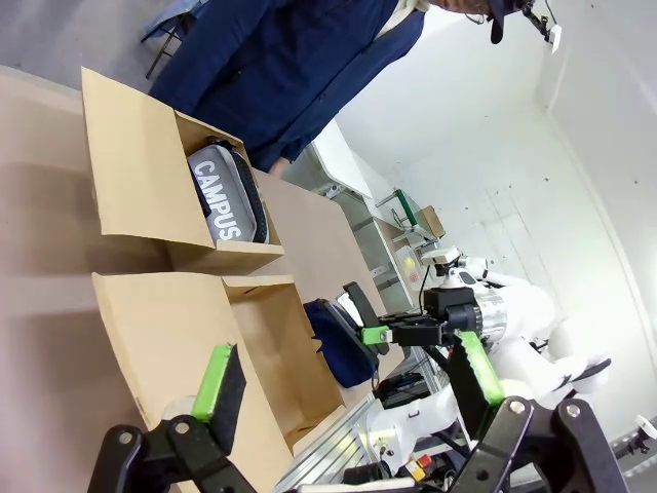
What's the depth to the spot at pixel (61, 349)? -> 11.8 in.
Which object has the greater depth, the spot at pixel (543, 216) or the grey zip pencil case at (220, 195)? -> The spot at pixel (543, 216).
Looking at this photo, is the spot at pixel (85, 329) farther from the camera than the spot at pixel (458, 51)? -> No.
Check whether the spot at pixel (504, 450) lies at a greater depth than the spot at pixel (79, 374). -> No.
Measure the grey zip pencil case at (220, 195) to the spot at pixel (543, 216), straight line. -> 131.1 in.
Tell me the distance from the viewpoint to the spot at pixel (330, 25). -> 24.1 in.
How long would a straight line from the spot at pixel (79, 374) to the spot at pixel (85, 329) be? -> 2.1 in.
